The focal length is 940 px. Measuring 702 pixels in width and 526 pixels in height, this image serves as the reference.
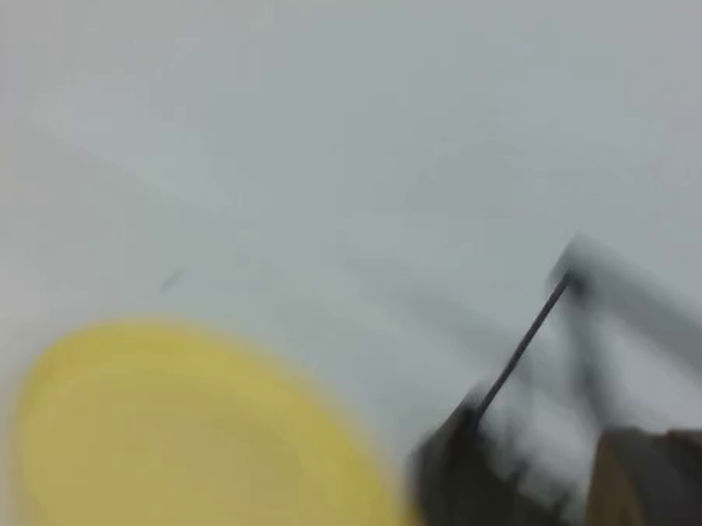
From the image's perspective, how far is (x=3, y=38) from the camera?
1.845 ft

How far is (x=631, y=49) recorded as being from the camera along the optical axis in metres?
0.53

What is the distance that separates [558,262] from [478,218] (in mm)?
56

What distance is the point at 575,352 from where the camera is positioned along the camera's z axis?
61.5 cm

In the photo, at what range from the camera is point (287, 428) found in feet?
1.54

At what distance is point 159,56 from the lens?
559 millimetres

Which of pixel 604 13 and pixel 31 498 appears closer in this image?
pixel 31 498

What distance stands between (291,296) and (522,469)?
173mm

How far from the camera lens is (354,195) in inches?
23.03

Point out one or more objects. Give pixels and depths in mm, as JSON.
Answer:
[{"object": "yellow plate", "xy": [210, 480], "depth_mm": 411}]

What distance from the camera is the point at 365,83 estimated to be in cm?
55.5

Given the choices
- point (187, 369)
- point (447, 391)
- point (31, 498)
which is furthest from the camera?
point (447, 391)

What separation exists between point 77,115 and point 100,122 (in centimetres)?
1.5

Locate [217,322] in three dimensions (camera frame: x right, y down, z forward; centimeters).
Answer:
(-7.4, 3.3, 52.0)

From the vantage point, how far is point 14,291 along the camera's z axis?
448mm

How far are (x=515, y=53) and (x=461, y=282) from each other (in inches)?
5.75

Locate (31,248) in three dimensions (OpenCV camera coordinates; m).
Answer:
(-0.166, -0.008, 0.486)

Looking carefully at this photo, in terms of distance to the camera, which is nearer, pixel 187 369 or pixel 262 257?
pixel 187 369
